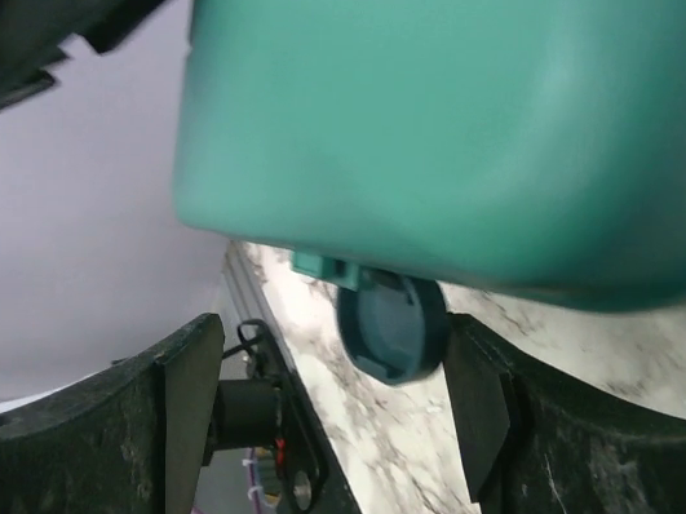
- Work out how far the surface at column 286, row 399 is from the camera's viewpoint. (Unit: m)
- 0.459 m.
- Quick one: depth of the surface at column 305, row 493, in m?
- 0.410 m.
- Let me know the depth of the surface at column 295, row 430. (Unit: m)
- 0.439 m.
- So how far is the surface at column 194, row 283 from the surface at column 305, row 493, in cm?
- 38.2 cm.
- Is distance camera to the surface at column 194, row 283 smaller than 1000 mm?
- Yes.
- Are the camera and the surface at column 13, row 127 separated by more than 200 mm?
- Yes.
